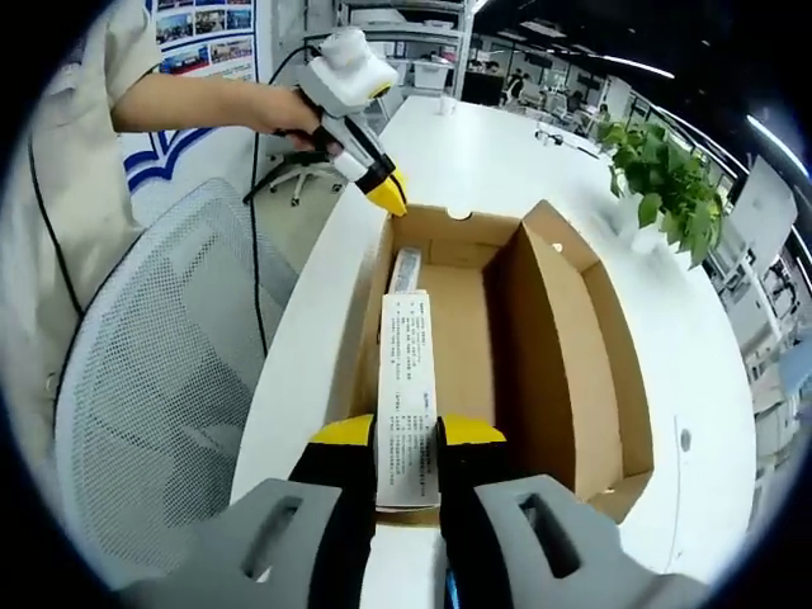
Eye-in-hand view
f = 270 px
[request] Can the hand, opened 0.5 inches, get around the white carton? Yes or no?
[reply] No
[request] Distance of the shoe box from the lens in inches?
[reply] Roughly 7.7 inches.
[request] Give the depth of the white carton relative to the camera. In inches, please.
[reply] 4.8 inches or so.
